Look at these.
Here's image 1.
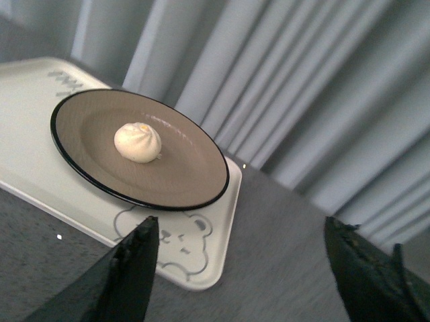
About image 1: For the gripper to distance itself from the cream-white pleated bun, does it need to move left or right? right
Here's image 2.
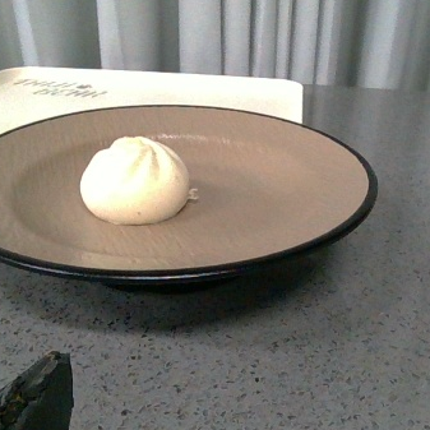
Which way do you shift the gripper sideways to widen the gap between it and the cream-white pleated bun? right
